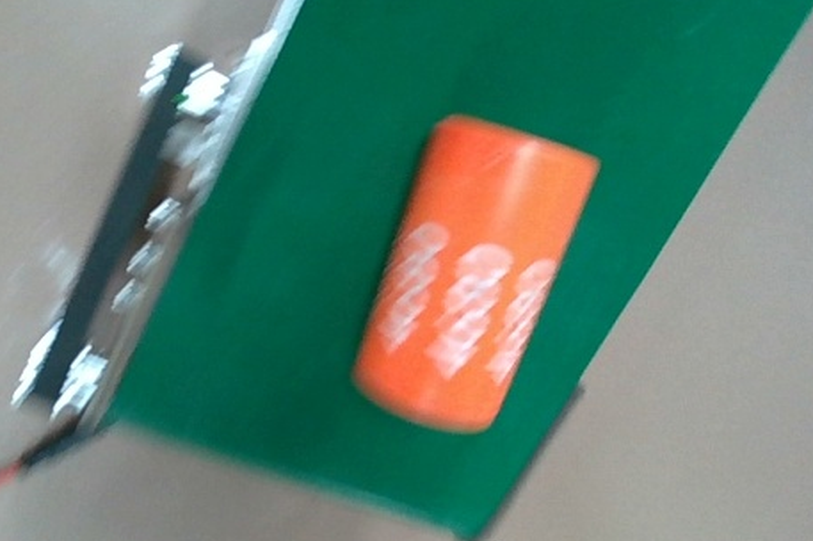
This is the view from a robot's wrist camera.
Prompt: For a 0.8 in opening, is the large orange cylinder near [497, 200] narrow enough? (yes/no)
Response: no

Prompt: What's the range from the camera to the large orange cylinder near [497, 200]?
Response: about 19.2 cm

